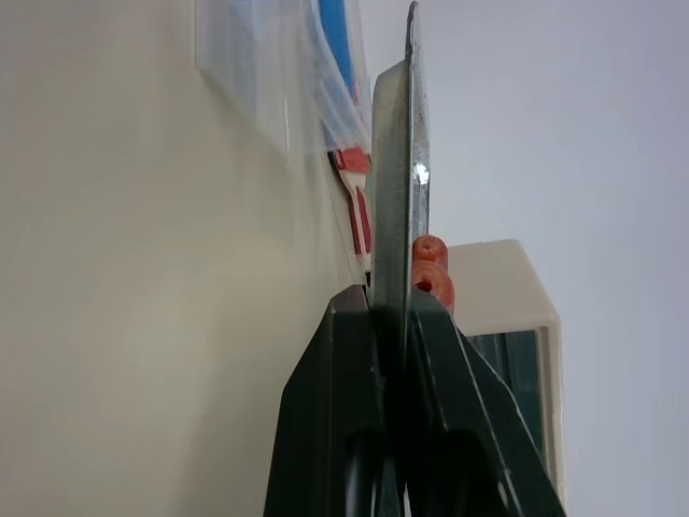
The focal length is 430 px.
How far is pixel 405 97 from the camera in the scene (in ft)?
0.234

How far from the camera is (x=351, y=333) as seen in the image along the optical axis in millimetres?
68

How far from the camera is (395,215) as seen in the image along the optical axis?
6.9cm

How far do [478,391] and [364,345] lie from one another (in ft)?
0.058

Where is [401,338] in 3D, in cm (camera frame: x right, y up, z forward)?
(0.9, -1.2, 6.6)

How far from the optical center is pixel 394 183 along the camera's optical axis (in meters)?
0.071

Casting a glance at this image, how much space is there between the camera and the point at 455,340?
0.222 ft

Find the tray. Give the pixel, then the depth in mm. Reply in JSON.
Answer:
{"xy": [392, 193], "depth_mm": 71}

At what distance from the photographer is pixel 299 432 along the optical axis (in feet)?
0.191

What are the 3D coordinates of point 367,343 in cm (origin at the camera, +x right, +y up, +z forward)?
(0.4, -1.3, 6.6)

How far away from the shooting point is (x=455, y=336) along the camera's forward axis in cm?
6.9

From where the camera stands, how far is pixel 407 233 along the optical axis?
0.217 ft
